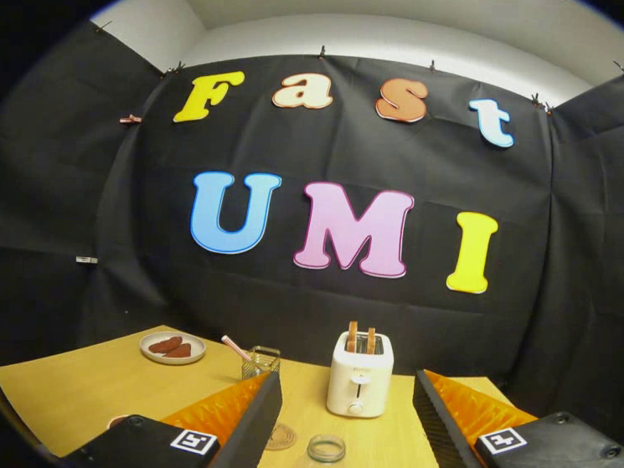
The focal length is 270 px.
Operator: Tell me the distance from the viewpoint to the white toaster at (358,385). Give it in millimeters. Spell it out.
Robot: Four hundred fourteen millimetres
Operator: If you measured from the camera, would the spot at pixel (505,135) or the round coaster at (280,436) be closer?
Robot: The round coaster at (280,436)
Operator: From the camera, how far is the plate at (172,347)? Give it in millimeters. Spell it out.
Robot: Six hundred fifty-seven millimetres
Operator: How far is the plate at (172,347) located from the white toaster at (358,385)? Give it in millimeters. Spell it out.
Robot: Five hundred fifty-four millimetres
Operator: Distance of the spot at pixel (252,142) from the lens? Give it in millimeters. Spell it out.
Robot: Nine hundred thirty millimetres
